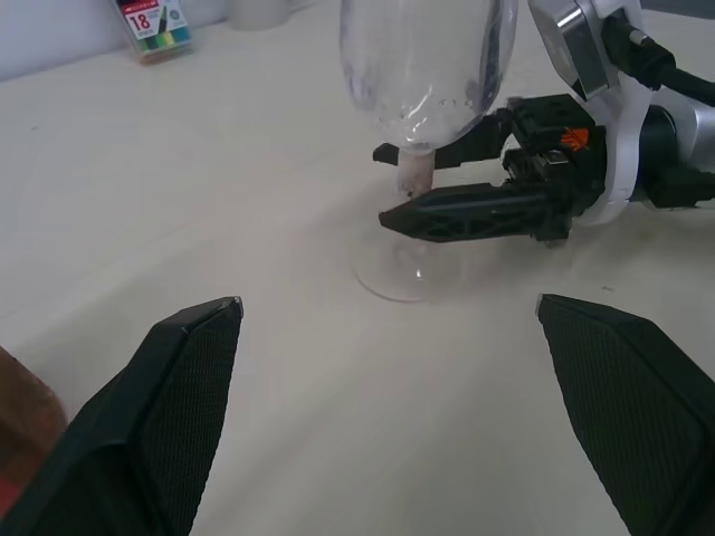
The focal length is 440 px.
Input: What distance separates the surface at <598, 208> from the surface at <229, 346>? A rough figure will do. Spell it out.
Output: twenty centimetres
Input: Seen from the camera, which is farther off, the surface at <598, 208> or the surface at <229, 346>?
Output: the surface at <598, 208>
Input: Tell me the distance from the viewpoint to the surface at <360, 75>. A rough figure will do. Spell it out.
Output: seventeen centimetres
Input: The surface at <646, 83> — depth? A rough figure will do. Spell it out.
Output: sixteen centimetres
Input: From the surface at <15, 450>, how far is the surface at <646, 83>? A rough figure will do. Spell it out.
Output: twenty-six centimetres
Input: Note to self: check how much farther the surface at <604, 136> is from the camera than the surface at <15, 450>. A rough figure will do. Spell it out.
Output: five centimetres
